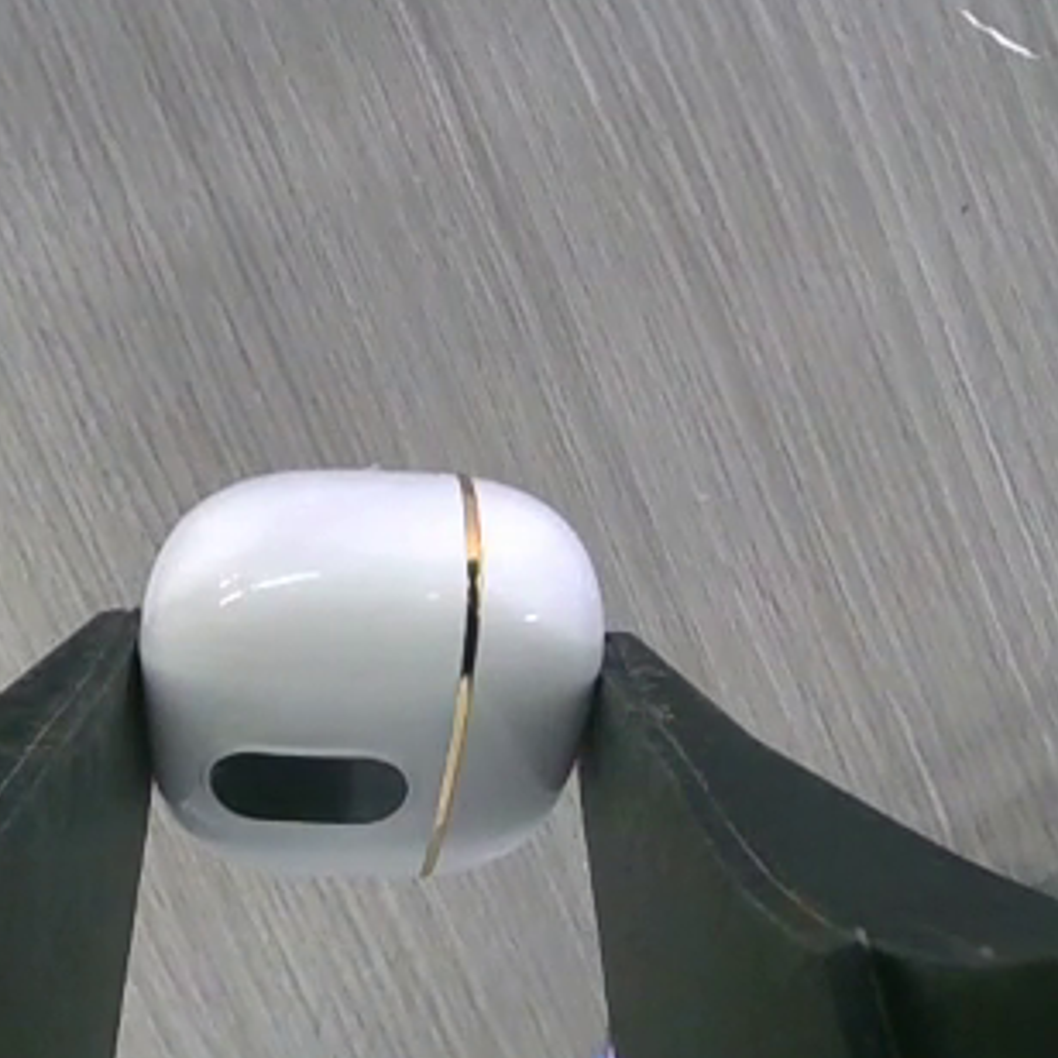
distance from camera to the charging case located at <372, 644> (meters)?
0.119 meters

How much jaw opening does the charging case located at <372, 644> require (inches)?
1.6 inches

